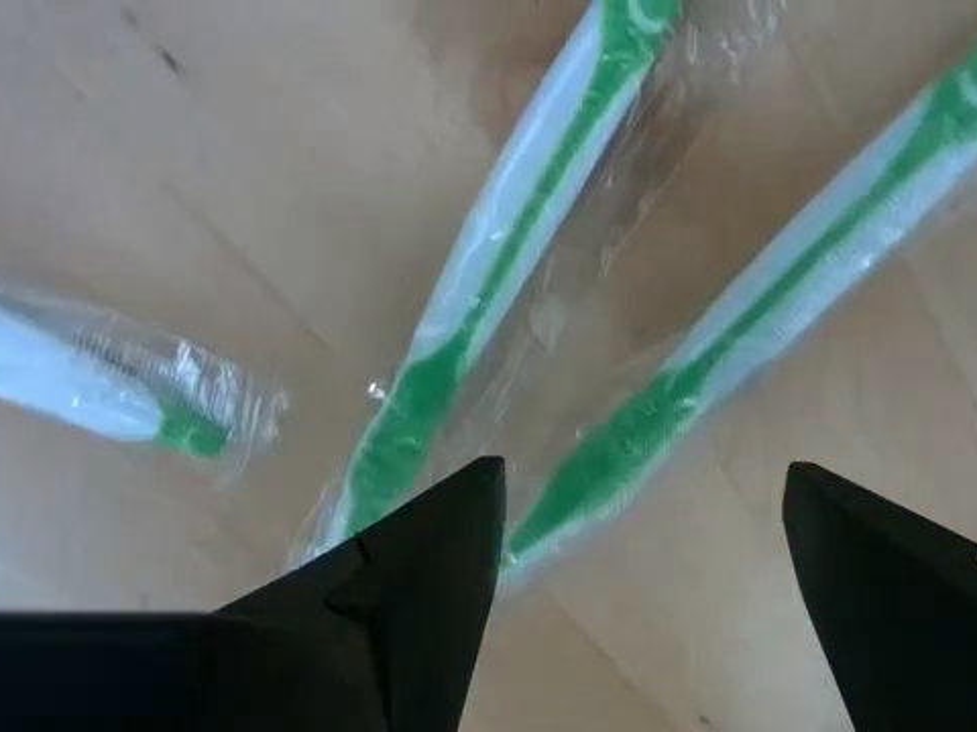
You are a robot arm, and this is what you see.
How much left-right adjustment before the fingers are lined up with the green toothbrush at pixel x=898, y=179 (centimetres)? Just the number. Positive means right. 3.7
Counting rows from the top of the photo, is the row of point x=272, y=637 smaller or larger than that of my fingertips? larger
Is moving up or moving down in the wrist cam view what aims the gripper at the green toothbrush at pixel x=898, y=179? up
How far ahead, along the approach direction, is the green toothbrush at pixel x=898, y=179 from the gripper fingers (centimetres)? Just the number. 0.6
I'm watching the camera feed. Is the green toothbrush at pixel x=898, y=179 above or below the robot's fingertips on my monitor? above
